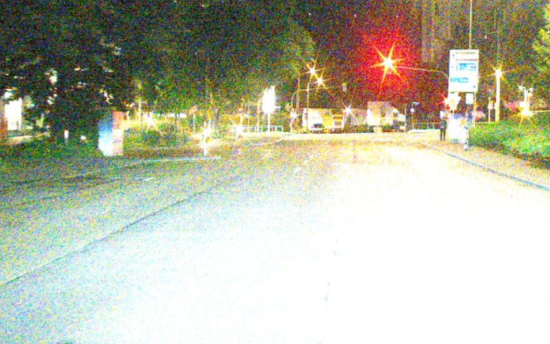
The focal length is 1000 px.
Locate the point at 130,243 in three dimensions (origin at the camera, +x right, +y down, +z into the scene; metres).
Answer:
(-1.71, 0.80, 12.33)

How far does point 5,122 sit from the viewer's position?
61077 mm

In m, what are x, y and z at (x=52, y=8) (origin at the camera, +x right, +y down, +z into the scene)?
(-5.91, -4.18, 27.50)

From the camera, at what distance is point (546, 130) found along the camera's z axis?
46681 mm

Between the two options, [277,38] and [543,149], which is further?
[277,38]

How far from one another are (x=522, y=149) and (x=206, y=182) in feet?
75.7

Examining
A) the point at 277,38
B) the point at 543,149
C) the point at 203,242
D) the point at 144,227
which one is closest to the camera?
the point at 203,242

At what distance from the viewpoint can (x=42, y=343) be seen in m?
6.98

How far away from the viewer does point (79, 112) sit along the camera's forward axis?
3401 centimetres

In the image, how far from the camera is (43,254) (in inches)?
448

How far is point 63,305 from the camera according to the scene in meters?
8.48

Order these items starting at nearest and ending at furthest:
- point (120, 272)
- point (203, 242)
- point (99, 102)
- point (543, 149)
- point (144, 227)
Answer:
point (120, 272) < point (203, 242) < point (144, 227) < point (99, 102) < point (543, 149)

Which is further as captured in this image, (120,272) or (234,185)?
(234,185)

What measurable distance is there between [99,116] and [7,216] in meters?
20.2

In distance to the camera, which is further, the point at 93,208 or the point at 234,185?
the point at 234,185

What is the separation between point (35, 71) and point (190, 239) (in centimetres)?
2257

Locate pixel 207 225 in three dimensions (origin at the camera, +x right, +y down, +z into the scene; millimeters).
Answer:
(-932, 712, 14387)

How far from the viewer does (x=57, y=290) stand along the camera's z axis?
9086 mm

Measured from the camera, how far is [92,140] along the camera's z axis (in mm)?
36227

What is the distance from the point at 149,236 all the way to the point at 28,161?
1772 cm

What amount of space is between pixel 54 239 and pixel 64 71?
22.7 metres

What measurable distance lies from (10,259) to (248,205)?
284 inches

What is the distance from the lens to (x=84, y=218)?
15.5 m
